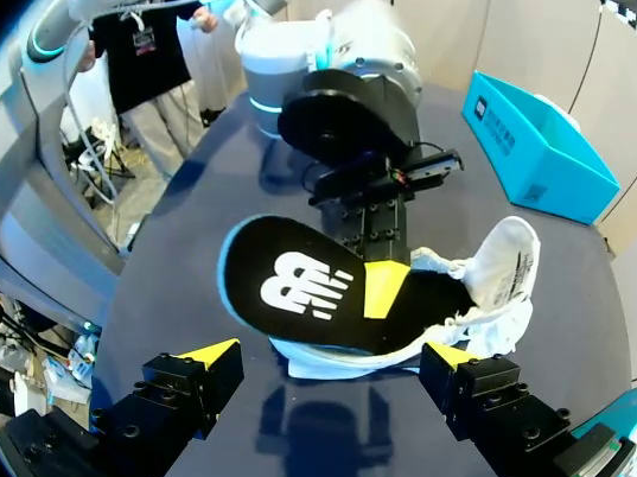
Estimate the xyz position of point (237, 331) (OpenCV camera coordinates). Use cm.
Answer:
(-9.2, 10.3, 25.7)

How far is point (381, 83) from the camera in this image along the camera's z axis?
0.160 metres

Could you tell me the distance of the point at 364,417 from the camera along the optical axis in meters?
0.199

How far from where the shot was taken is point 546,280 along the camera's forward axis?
0.265 meters

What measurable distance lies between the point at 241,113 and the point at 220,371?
2.033ft

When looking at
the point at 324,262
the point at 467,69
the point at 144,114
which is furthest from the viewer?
the point at 467,69

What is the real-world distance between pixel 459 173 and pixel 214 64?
214.0 centimetres

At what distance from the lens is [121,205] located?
1.556m

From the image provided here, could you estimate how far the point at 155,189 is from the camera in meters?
1.608

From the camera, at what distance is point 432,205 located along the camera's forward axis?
0.352 m

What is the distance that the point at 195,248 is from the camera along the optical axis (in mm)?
324

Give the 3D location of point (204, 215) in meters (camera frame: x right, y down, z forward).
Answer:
(-0.177, -0.038, 0.359)

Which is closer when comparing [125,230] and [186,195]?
[186,195]

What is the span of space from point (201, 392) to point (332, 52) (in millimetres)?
287

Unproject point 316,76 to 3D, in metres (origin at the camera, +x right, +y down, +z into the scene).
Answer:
(-0.003, -0.103, 0.134)

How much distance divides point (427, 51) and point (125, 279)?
1881 mm

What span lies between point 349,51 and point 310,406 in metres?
0.343

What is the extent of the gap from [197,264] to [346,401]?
9.90 inches

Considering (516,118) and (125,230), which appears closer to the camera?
(516,118)

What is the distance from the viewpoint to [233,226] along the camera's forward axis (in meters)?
0.343

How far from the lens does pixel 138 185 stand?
5.503 feet

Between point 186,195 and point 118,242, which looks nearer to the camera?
point 186,195

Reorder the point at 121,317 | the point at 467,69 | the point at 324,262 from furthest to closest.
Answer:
1. the point at 467,69
2. the point at 121,317
3. the point at 324,262
